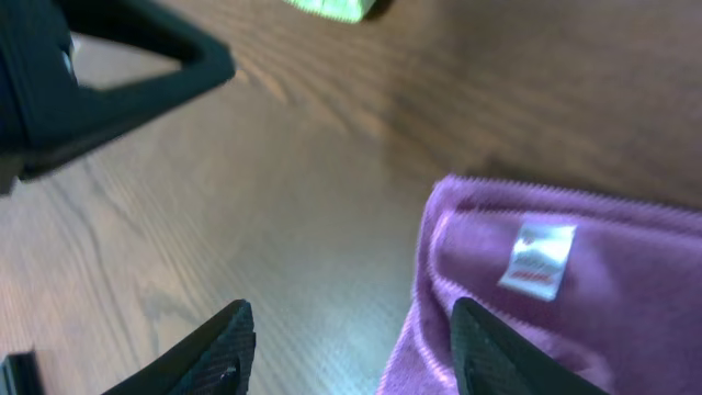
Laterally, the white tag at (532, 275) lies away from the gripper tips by 8.0 cm to the right.
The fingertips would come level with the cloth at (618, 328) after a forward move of 4.3 cm.
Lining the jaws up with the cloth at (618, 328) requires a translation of 11.6 cm to the right and 4.4 cm down.
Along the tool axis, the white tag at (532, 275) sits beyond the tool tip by 5.4 cm.
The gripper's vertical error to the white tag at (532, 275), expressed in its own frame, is 2.4 cm down.
